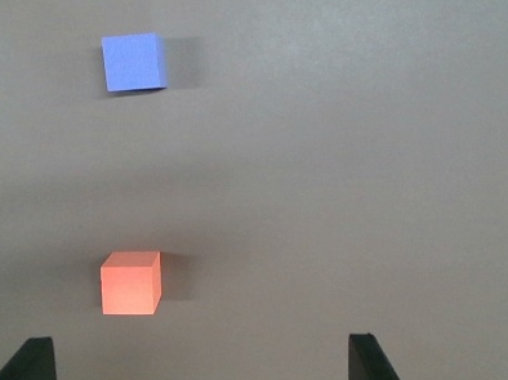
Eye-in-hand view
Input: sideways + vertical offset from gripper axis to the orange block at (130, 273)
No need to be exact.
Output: 109 millimetres to the left / 120 millimetres down
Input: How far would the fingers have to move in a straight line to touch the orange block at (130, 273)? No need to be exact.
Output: 445 millimetres
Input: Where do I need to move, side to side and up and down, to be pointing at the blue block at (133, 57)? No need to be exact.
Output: 98 millimetres to the left / 131 millimetres up
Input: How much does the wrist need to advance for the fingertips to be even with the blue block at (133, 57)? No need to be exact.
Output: 404 millimetres
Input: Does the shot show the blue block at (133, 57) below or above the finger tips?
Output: above
